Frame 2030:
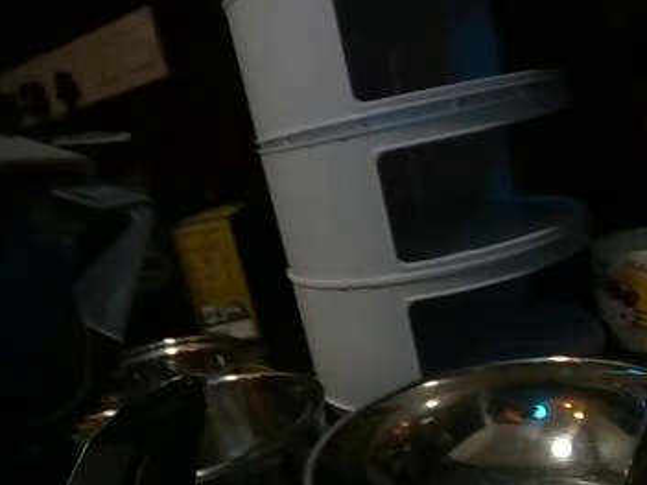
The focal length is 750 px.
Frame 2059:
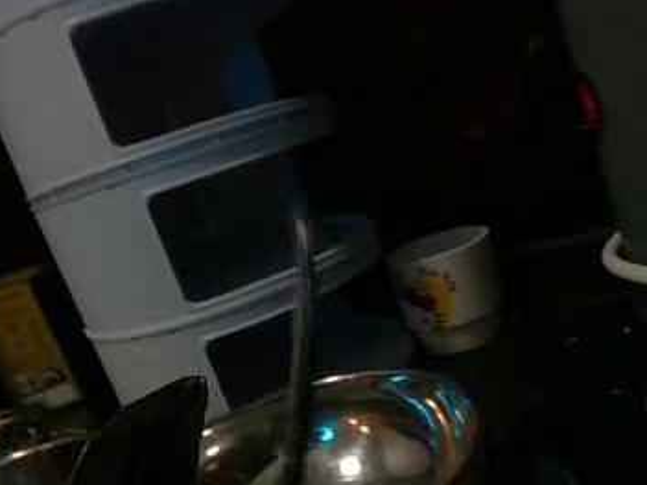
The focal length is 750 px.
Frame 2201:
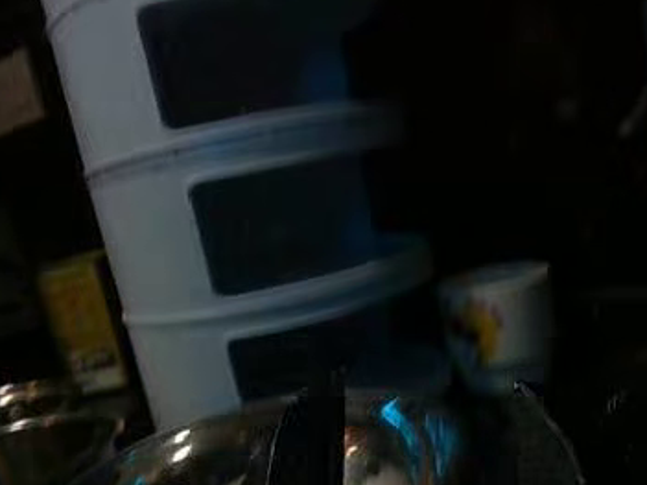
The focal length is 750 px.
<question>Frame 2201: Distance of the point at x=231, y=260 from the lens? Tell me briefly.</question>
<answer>Roughly 0.497 meters.</answer>
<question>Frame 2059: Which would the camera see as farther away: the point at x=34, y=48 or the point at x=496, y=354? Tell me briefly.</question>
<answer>The point at x=496, y=354 lies farther out.</answer>
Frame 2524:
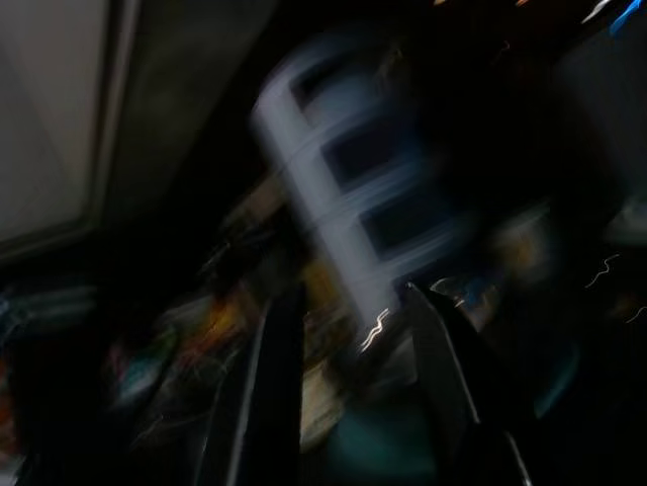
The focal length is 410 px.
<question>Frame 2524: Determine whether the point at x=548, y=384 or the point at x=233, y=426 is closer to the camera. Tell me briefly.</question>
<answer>The nearer one is the point at x=233, y=426.</answer>
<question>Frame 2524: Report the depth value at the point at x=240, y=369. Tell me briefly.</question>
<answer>It's 0.076 meters away.</answer>
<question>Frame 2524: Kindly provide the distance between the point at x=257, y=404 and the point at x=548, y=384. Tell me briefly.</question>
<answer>~0.284 meters</answer>
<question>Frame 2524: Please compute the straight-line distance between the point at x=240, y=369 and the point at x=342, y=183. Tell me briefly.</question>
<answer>Roughly 0.553 meters in a straight line.</answer>
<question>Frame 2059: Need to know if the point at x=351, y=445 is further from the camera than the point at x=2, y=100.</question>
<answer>No</answer>
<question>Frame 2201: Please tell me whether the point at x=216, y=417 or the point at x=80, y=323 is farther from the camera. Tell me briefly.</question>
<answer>I think the point at x=80, y=323.</answer>
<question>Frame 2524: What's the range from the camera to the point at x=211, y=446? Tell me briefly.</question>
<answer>Approximately 0.066 meters.</answer>
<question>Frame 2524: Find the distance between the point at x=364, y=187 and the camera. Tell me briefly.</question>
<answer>The camera is 0.609 meters from the point at x=364, y=187.</answer>
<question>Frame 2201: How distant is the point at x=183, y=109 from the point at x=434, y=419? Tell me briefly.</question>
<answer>Looks like 0.294 meters.</answer>
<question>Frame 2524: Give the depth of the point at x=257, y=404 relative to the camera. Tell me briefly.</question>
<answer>0.069 meters or so.</answer>
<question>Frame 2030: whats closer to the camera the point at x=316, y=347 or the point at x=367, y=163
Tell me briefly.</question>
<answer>The point at x=367, y=163.</answer>
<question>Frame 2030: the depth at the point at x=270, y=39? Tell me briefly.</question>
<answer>It's 0.496 meters away.</answer>
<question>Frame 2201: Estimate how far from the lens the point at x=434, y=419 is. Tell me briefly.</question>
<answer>0.280 meters from the camera.</answer>
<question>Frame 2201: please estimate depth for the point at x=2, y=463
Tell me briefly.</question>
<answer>Its depth is about 0.441 meters.</answer>
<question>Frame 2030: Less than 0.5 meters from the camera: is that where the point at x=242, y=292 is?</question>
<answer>No</answer>
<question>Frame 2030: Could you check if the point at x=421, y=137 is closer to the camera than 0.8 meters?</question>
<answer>Yes</answer>
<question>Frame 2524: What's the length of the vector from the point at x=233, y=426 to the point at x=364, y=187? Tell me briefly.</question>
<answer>~0.557 meters</answer>
